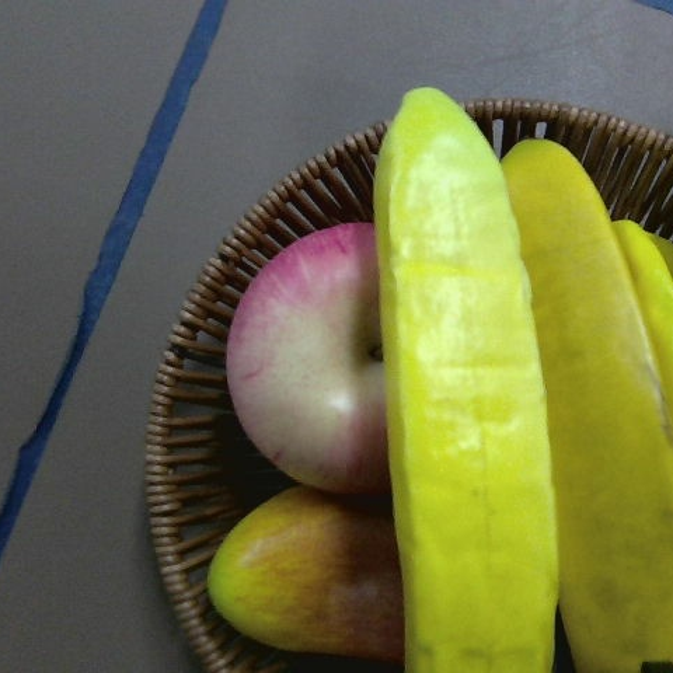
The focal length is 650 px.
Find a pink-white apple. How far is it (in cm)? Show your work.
Position in the image: (303, 344)
Endpoints: (297, 240), (311, 485)
Apparent size = √((311 - 297)² + (485 - 240)²) = 245 px
True size ≈ 6.8 cm
Distance = focal length × true size / apparent size = 650 × 6.8 / 245 = 18.0 cm
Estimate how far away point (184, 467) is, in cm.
22.0
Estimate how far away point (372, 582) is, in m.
0.179
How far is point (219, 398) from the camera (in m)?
0.219
